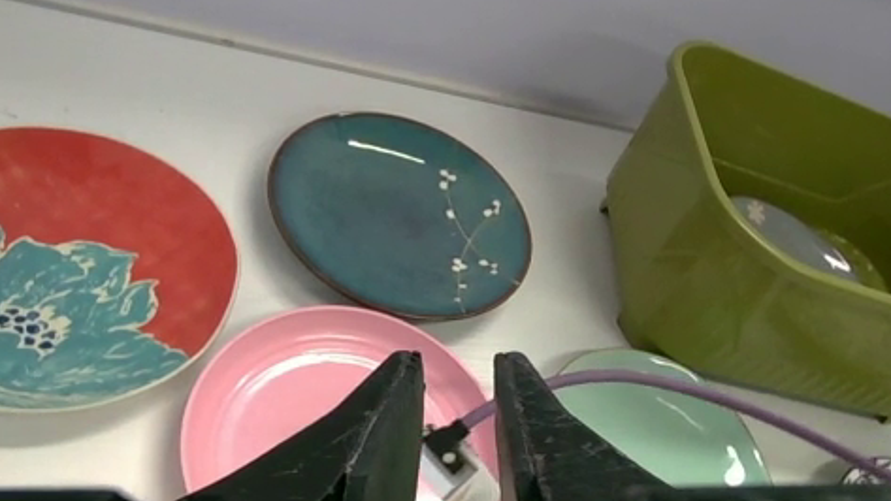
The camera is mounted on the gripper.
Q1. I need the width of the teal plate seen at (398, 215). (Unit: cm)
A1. The teal plate seen at (398, 215): about 21.1 centimeters.

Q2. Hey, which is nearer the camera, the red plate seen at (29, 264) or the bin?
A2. It's the red plate.

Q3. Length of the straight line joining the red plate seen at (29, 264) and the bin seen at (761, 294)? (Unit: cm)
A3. It's about 47.4 centimeters.

